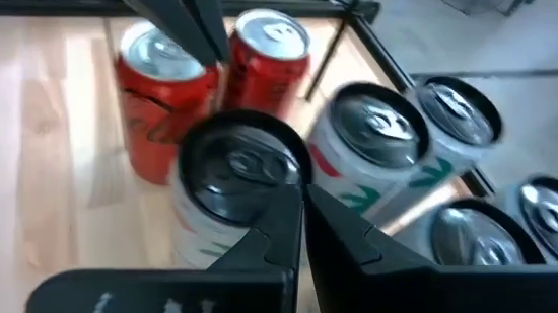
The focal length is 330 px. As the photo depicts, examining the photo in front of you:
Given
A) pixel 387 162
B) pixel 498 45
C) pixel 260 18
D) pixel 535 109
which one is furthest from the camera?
pixel 498 45

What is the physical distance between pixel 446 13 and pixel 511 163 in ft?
5.020

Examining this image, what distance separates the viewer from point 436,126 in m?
0.173

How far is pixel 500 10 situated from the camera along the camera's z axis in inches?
119.71

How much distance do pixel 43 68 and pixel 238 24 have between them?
0.920 feet

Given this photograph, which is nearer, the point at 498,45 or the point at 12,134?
the point at 12,134

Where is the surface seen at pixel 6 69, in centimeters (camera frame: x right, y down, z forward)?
(-30.0, -9.6, 35.4)

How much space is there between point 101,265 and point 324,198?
0.832 ft

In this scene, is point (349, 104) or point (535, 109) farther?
point (535, 109)

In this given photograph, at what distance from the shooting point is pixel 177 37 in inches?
4.38

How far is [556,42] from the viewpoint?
9.678ft

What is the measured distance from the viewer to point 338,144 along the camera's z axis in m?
0.149

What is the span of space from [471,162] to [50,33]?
472 mm

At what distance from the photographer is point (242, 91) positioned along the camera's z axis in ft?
0.790

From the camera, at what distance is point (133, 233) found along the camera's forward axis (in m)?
0.294

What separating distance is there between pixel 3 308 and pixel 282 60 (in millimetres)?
270

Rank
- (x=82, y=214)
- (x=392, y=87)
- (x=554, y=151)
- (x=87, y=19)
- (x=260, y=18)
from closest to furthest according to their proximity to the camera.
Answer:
(x=260, y=18) < (x=82, y=214) < (x=87, y=19) < (x=392, y=87) < (x=554, y=151)

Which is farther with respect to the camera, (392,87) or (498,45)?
(498,45)

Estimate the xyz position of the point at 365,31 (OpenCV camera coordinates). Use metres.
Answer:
(0.151, -0.218, 0.568)

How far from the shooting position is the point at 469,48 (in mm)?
2447

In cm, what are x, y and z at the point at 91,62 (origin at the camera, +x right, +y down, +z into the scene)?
(-22.6, -11.4, 39.1)

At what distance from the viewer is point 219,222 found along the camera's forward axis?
4.61 inches

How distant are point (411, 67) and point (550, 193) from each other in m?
2.130
